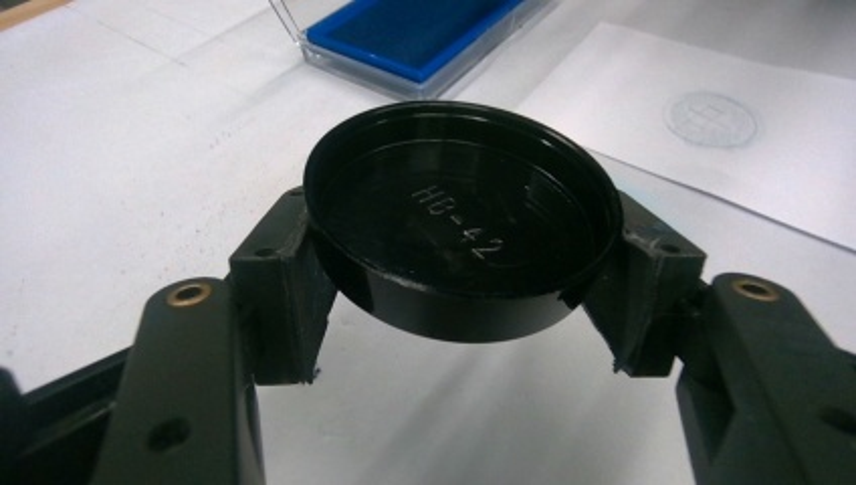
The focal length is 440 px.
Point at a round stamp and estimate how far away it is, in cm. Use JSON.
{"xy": [709, 118], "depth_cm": 19.8}
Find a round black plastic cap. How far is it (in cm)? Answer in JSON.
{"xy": [465, 207], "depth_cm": 10.8}
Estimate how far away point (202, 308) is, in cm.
7.0
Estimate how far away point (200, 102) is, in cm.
23.5
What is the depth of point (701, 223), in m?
0.165
